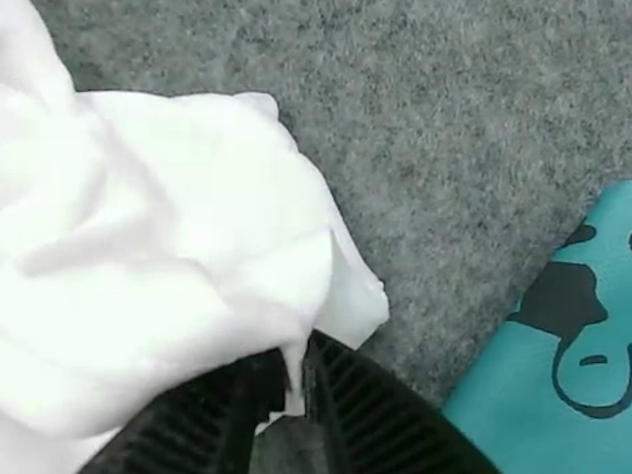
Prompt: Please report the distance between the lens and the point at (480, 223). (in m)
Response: 0.170 metres

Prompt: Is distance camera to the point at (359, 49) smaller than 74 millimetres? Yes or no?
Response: No

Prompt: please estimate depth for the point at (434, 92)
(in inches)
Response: 6.7 inches

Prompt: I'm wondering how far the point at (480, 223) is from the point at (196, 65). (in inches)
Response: 3.4 inches

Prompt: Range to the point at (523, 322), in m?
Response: 0.157 metres

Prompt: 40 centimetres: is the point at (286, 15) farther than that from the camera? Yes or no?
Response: No

